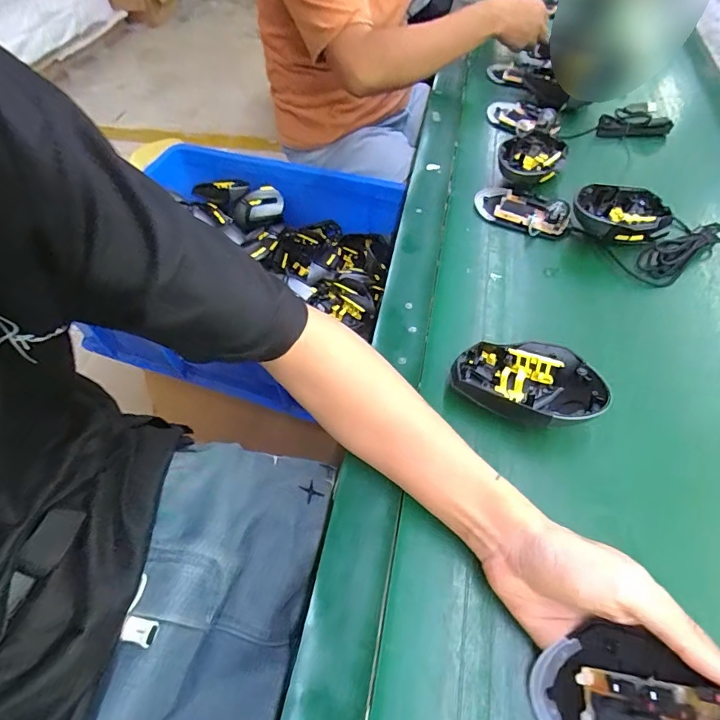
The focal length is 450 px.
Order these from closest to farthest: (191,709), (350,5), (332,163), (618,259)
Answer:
(191,709), (618,259), (350,5), (332,163)

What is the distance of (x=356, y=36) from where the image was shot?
2.271ft

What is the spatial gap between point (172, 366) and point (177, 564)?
0.513m

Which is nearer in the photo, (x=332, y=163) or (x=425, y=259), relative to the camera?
(x=425, y=259)

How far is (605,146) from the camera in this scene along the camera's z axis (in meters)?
0.606

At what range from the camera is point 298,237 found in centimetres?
92.5

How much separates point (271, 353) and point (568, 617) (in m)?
0.267

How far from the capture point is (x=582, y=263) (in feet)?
1.550

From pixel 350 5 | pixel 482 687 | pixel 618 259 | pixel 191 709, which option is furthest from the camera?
pixel 350 5

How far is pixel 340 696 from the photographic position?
10.58 inches

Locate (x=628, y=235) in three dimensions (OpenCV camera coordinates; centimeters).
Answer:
(28.4, -13.1, 46.7)

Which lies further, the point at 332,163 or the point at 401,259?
the point at 332,163

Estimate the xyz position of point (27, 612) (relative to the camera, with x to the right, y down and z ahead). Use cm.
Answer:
(-21.2, 16.2, 29.6)

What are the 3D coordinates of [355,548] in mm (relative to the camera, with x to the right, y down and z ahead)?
(-3, 134, 321)

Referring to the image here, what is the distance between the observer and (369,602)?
0.301m

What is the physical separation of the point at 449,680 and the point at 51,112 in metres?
0.367

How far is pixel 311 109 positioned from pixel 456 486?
88.2 cm

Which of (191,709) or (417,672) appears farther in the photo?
(191,709)

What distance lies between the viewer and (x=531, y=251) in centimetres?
49.2

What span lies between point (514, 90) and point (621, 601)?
729 millimetres

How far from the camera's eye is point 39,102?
0.200 meters

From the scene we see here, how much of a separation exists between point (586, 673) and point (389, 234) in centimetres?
79.8

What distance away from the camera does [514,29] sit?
707 millimetres
